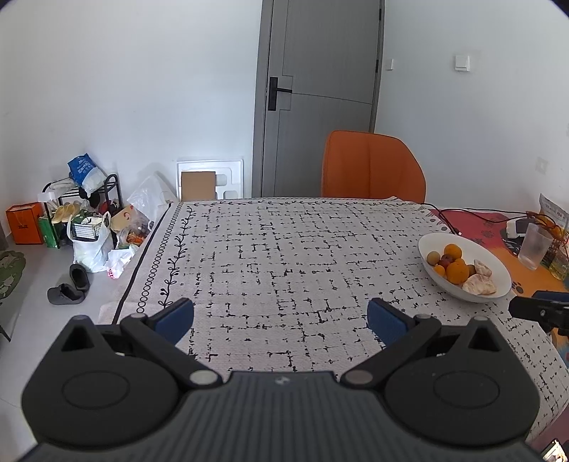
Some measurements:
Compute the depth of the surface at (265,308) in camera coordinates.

That's 33.6 cm.

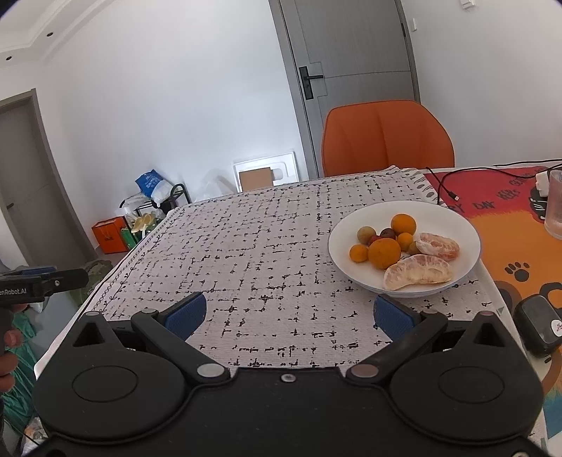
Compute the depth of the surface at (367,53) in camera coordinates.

That's 138.8 cm.

